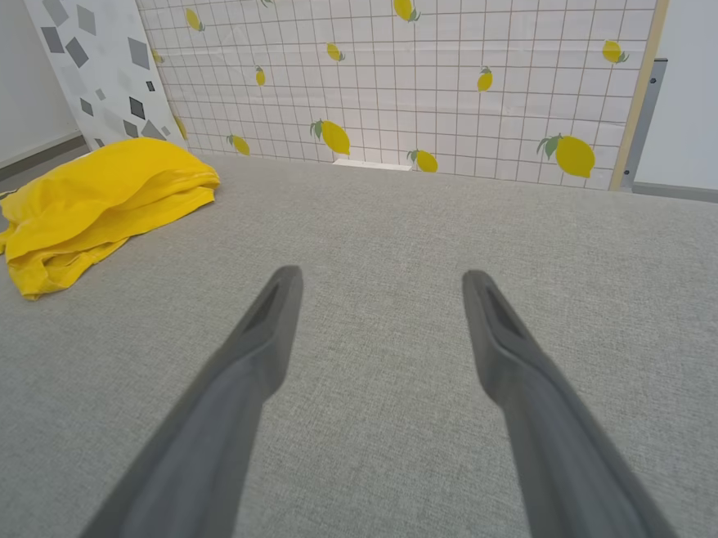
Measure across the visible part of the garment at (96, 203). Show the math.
True size ≈ 19.5 cm
Edge pixels: (5, 258), (186, 150)
Size in the image = sqrt((186 - 5)^2 + (258 - 150)^2) = 211 px
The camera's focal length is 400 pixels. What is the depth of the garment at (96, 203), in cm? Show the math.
Distance = focal length * true size / size in the image = 400 * 19.5 / 211 = 37.0 cm
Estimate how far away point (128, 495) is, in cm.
5.3
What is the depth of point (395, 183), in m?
0.46
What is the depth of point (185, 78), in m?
1.15
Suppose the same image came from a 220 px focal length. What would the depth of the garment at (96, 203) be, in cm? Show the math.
Distance = focal length * true size / size in the image = 220 * 19.5 / 211 = 20.3 cm
